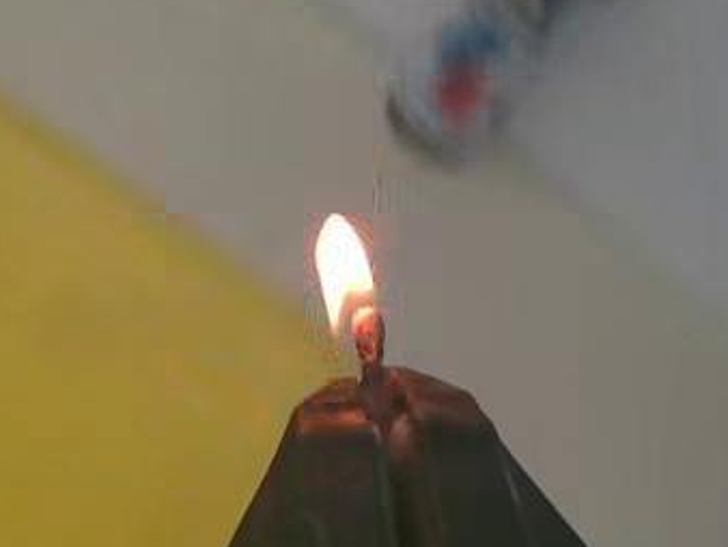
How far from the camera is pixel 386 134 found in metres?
0.487

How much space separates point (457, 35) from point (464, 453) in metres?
0.450

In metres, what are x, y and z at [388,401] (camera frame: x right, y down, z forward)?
(0.002, 0.013, 0.086)

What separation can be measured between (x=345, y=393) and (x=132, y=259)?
0.252 m

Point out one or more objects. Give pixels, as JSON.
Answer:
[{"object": "burning match", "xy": [365, 339]}]

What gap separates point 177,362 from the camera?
1.002 ft

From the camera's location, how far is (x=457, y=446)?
7.7 centimetres

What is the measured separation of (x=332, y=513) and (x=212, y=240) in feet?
0.974

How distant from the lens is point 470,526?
6.8cm

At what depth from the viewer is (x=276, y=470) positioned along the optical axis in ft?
0.252

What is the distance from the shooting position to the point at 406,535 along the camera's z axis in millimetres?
70

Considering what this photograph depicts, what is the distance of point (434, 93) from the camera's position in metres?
0.516

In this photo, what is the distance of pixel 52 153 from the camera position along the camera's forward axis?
1.103 ft

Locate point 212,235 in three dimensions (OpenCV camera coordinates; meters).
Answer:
(-0.065, -0.016, 0.359)
